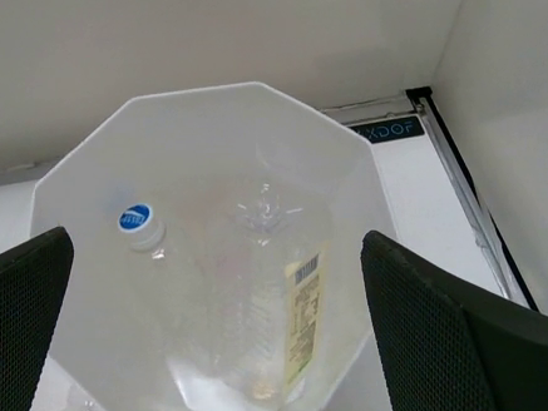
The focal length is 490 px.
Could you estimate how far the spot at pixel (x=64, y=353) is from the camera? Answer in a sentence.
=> Its depth is about 256 millimeters.
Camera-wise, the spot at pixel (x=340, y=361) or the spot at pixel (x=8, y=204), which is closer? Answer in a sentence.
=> The spot at pixel (x=340, y=361) is nearer.
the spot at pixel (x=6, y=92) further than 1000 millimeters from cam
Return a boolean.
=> False
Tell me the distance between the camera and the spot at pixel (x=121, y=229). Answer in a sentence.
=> It's roughly 358 millimeters from the lens.
